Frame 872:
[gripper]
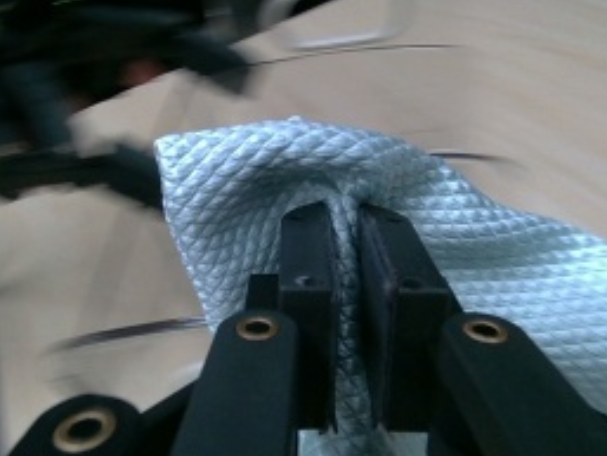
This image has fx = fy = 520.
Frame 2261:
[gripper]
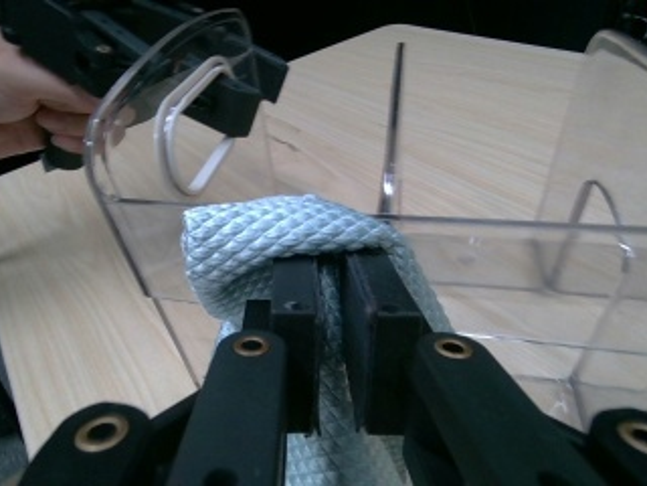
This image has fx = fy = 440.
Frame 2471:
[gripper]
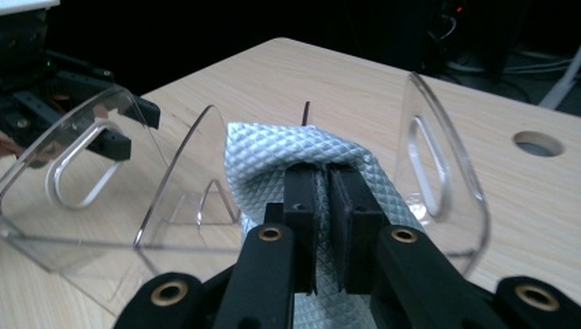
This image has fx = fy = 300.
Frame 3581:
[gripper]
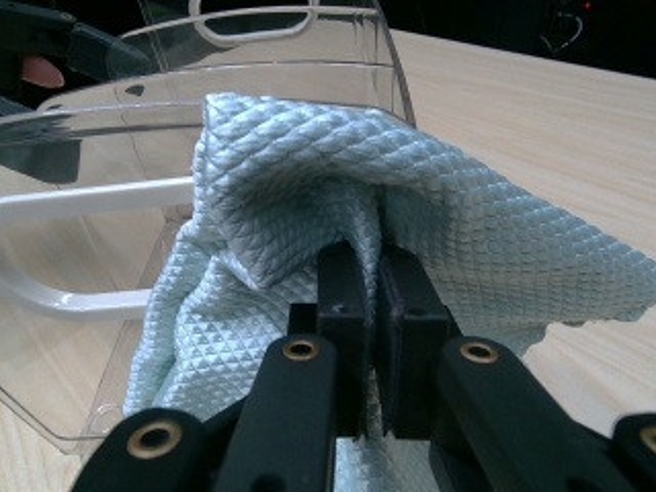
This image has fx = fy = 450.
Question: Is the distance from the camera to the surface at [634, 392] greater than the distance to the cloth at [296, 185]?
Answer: yes

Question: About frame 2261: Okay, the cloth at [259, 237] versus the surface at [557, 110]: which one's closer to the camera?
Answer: the cloth at [259, 237]

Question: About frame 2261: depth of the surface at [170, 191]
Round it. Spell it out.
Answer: fifteen centimetres

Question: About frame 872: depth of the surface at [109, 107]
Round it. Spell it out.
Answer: forty-nine centimetres

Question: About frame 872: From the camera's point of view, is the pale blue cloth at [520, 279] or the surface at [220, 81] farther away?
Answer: the surface at [220, 81]

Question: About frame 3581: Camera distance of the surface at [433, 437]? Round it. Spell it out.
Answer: seven centimetres

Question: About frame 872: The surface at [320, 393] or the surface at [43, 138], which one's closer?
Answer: the surface at [320, 393]

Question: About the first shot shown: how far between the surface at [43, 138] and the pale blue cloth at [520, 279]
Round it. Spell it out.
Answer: fifteen centimetres

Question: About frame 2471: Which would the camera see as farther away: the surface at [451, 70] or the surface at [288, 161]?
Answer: the surface at [451, 70]

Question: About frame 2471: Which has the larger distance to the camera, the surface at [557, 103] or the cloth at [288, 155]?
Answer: the surface at [557, 103]

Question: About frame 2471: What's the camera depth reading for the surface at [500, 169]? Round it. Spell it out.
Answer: thirty-three centimetres

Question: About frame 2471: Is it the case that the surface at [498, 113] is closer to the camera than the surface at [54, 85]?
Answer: no

